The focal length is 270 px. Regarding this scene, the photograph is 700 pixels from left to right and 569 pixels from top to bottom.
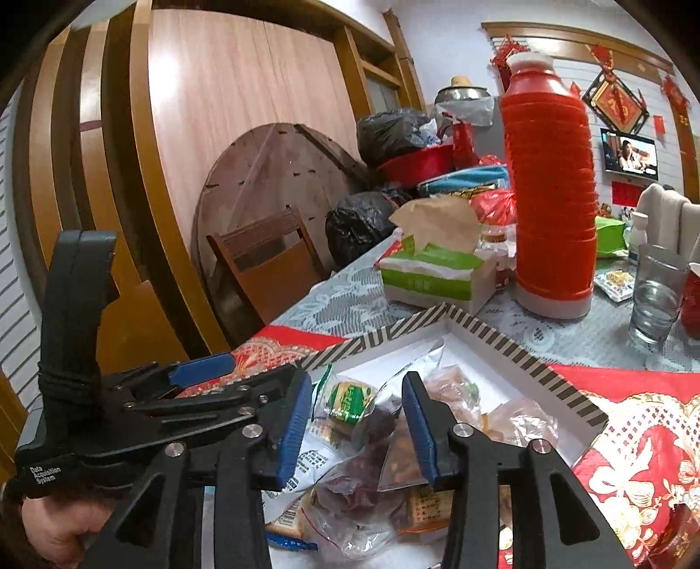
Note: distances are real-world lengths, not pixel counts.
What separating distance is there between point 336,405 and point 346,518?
91 millimetres

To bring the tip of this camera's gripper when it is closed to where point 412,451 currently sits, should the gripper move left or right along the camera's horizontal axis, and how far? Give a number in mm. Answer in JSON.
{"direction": "right", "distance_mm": 29}

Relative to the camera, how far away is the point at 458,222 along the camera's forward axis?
33.7 cm

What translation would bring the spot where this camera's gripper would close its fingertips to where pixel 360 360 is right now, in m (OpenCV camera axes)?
(0.008, 0.017, 0.163)

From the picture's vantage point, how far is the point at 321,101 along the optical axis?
4.120 ft

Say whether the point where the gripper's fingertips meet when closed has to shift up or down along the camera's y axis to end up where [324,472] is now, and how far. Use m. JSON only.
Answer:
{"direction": "down", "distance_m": 0.068}

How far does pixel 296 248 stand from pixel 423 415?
0.941 metres

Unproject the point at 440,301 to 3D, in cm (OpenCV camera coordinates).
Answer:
(11.8, -1.3, 34.7)

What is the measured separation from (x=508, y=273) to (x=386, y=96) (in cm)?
241.0

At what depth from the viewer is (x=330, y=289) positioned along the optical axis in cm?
54.3

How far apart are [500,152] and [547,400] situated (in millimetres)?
1985

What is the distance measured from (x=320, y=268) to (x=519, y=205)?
0.816 m

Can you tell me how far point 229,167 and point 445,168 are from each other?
3.257 feet

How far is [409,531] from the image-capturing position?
4.67 inches

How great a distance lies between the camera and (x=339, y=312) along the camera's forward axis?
1.466 feet

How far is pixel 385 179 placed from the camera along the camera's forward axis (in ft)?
4.436

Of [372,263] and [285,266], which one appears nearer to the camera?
[372,263]

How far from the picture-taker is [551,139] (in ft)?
0.629

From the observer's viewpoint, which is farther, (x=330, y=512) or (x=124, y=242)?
(x=124, y=242)

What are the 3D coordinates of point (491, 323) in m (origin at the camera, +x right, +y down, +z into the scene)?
(0.183, 0.016, 0.322)

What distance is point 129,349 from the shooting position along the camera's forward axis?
518 millimetres

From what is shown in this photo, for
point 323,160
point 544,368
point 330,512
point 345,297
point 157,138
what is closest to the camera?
point 330,512

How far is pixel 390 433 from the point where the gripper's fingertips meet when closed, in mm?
35

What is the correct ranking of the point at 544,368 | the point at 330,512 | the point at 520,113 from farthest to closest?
the point at 520,113 > the point at 544,368 > the point at 330,512

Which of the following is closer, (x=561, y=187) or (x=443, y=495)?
(x=443, y=495)

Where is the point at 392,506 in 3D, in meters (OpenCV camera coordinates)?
(0.025, 0.118, 0.131)

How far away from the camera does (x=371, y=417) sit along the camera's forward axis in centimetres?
14.0
